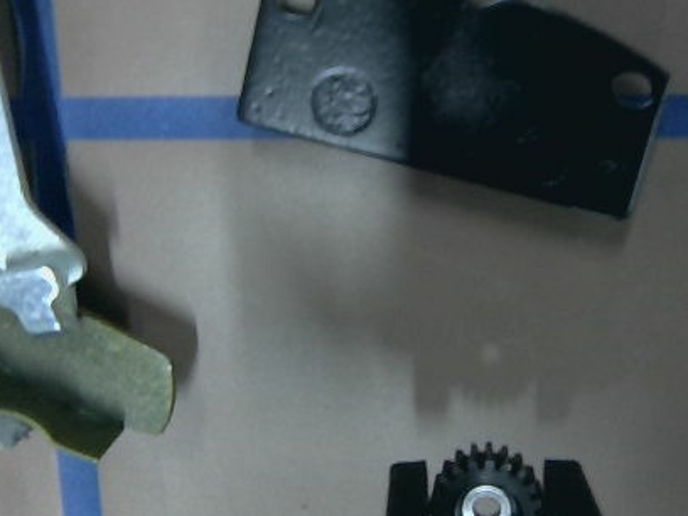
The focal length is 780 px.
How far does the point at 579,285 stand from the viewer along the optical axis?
7.18 inches

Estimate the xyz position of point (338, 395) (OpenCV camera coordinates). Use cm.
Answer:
(-0.1, 3.4, 19.5)

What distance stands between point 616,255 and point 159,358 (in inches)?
4.25

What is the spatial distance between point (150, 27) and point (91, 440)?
0.092m

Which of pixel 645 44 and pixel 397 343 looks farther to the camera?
pixel 397 343

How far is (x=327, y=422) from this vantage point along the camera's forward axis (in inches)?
7.73

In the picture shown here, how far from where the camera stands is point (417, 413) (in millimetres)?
194

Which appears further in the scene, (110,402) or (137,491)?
(137,491)

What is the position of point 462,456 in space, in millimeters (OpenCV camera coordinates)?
(23, 38, 150)

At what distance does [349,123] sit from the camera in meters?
0.171

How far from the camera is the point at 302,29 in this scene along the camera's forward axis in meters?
0.168

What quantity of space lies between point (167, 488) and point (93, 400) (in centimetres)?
3.5

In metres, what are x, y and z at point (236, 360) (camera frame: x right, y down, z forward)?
(-0.026, 0.025, 0.195)

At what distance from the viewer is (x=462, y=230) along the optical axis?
0.182m

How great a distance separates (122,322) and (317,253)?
51mm

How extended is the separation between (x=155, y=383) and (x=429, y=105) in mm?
88

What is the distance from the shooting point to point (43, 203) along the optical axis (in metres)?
0.192

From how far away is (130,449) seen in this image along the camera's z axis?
0.668 feet

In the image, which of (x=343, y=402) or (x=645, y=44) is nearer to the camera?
(x=645, y=44)

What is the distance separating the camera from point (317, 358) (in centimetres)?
19.3

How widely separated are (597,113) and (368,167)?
0.053m
